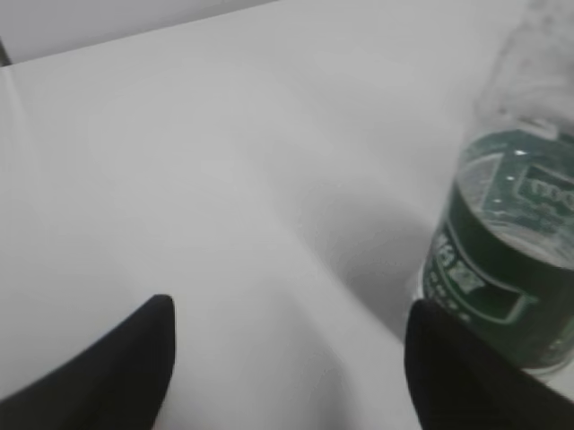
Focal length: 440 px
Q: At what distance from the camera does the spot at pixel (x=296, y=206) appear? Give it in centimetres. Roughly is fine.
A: 24 cm
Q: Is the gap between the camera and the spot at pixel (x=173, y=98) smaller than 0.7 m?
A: yes
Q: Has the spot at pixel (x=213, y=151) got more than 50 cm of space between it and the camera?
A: no
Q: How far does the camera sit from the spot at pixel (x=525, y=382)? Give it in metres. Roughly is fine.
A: 0.08 m
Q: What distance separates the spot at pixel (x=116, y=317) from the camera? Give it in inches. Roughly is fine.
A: 7 in
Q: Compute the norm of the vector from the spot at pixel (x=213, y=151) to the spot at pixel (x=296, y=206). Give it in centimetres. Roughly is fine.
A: 7 cm
